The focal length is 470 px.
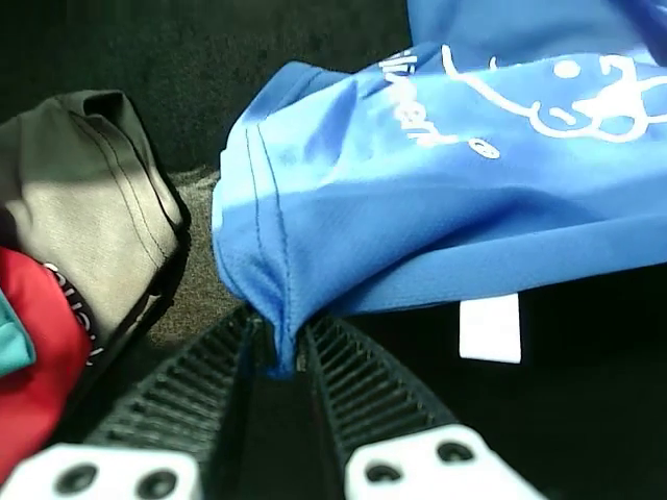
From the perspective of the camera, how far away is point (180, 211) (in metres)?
0.259

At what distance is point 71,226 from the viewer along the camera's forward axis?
247 millimetres

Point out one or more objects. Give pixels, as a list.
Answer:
- blue shirt (438, 198)
- white label (491, 328)

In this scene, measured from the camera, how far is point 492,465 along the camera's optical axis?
74 millimetres

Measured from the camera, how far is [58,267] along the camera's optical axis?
24.1 centimetres

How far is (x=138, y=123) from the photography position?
0.258 meters

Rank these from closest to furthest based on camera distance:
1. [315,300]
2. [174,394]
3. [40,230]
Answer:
[174,394] < [315,300] < [40,230]

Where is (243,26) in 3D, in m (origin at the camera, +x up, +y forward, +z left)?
(0.118, 0.261, 0.043)

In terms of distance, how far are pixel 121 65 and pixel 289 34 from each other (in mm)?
96

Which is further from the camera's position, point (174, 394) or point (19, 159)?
point (19, 159)

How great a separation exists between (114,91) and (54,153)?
0.046 m

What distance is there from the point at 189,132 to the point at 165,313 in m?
0.103

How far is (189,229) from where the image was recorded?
266 mm

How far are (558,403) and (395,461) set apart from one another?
209 millimetres

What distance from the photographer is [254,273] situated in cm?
12.8

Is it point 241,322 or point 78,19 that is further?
point 78,19

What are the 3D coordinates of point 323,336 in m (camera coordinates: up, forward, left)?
(-0.023, 0.118, 0.000)

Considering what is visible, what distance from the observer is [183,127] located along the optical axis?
0.266 m
